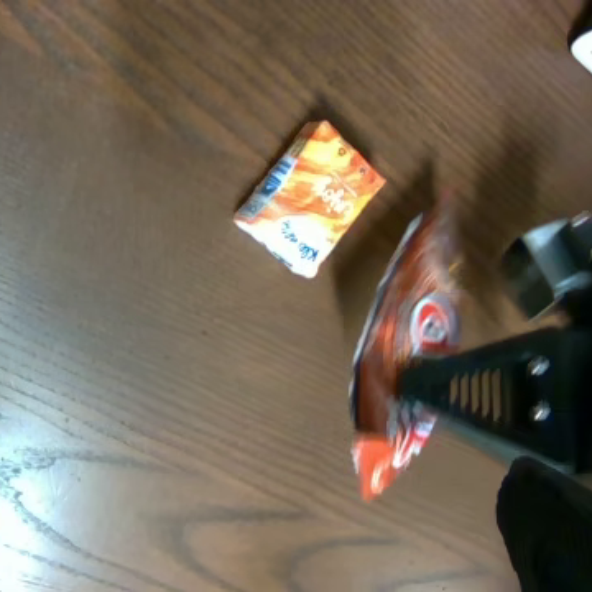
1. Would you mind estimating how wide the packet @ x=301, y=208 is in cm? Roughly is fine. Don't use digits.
Seven centimetres
